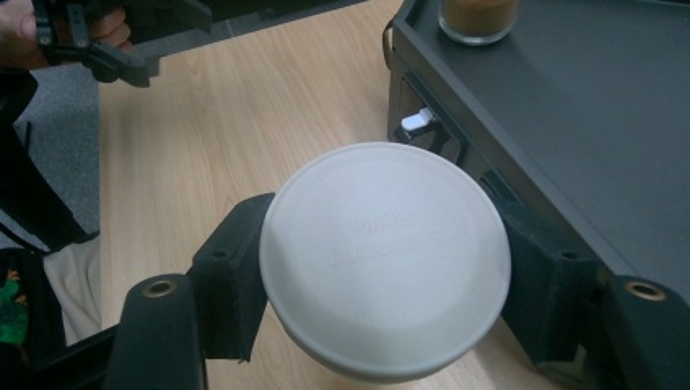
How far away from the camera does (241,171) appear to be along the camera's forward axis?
0.419 meters

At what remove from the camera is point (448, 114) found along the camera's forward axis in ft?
0.913

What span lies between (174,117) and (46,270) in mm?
256

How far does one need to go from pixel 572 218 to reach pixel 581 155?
0.212ft

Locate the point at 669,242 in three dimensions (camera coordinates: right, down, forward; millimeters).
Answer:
(192, 28, 207)

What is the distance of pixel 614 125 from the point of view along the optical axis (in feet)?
0.846

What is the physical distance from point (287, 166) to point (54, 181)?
127.3 centimetres

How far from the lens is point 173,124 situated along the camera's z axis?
0.472m

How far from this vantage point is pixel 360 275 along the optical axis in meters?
0.084

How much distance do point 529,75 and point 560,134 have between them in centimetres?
6.5

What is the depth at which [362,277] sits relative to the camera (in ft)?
0.276

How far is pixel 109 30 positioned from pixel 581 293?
0.425 meters

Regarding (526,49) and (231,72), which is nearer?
(526,49)

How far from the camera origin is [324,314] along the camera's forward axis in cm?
8.0

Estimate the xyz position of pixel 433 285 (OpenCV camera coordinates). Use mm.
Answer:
(21, 21, 83)

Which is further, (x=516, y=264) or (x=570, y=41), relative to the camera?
(x=570, y=41)

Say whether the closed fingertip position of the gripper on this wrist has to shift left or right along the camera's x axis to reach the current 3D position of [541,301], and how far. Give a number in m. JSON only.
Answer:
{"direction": "right", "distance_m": 0.035}

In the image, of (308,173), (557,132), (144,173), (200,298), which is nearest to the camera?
(200,298)

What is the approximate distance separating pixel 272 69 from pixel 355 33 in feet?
0.477

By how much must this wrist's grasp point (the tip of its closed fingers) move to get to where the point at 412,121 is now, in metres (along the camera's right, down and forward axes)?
(0.046, -0.067, 0.172)

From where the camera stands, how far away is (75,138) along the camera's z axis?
136.4 centimetres

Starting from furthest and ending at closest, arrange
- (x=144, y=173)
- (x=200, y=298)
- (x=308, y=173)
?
1. (x=144, y=173)
2. (x=308, y=173)
3. (x=200, y=298)

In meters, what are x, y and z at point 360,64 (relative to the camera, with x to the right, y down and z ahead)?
(0.024, -0.192, 0.515)

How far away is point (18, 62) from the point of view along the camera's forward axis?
375 millimetres

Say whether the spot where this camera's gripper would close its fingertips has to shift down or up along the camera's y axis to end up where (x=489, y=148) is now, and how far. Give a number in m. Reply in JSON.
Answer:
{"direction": "up", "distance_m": 0.040}

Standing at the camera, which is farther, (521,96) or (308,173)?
(521,96)

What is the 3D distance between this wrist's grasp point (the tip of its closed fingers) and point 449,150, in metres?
0.189
